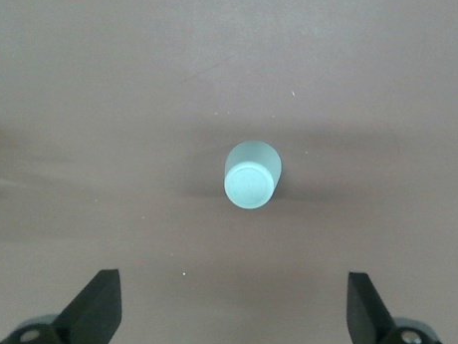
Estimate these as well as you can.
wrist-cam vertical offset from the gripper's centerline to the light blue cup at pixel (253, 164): 0.002m up
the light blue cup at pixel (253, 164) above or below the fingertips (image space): above
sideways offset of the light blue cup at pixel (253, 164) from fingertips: 0.002m right
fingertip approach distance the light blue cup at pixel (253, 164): 0.276m
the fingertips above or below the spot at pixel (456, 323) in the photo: above
